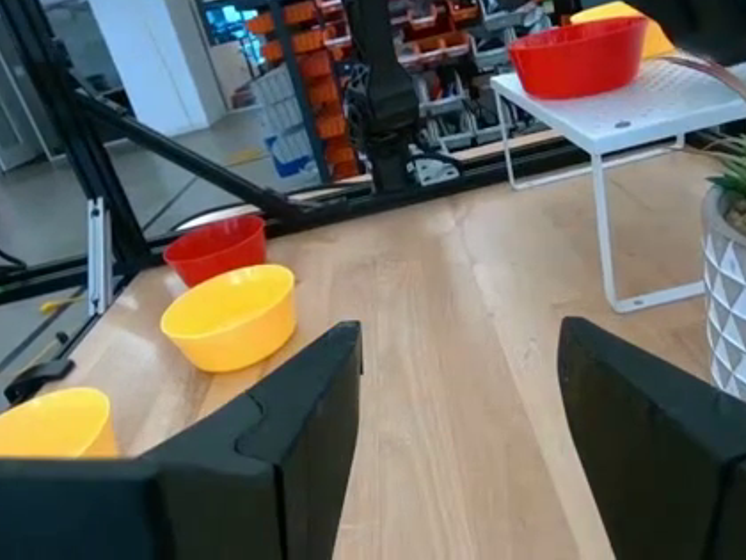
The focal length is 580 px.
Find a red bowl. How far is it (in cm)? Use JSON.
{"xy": [572, 61], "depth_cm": 46.8}
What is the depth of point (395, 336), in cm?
47.0
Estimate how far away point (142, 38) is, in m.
4.305
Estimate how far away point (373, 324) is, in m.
0.495
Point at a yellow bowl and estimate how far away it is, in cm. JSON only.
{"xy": [230, 299], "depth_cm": 55.1}
